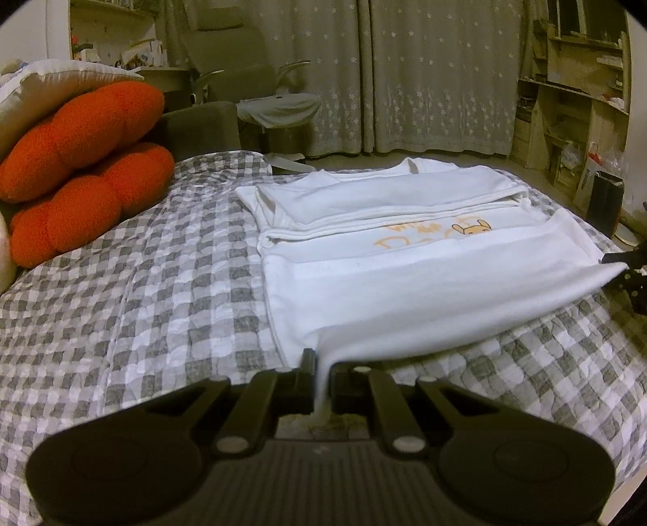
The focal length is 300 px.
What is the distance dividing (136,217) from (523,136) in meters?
2.363

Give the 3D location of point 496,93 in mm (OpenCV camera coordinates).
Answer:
(1209, -1318, 1502)

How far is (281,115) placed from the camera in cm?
115.7

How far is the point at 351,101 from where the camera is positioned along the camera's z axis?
1.573 m

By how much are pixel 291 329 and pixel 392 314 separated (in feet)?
0.211

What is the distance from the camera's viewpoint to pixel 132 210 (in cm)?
38.9

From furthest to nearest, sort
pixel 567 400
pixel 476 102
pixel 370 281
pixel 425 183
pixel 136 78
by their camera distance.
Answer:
pixel 476 102 → pixel 136 78 → pixel 425 183 → pixel 370 281 → pixel 567 400

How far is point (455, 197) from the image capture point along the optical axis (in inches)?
12.80

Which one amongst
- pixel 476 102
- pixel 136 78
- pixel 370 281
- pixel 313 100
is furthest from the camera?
pixel 476 102

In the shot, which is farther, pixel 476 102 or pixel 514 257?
pixel 476 102

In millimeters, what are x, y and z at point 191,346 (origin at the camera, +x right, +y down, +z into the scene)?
(-85, 40, 184)

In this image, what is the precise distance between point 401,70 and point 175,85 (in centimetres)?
128.2

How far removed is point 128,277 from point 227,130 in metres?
0.476

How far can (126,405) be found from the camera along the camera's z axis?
0.151 metres

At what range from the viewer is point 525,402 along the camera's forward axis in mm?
140

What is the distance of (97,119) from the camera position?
0.297 metres

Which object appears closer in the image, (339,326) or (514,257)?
(339,326)

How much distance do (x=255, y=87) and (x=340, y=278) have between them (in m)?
1.560

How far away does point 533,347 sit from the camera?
0.555ft

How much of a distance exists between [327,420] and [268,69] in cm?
174.7

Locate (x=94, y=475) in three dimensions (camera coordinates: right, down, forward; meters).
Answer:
(-0.045, 0.038, 0.039)

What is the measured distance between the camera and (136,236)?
337 mm

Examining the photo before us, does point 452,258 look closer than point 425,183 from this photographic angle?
Yes
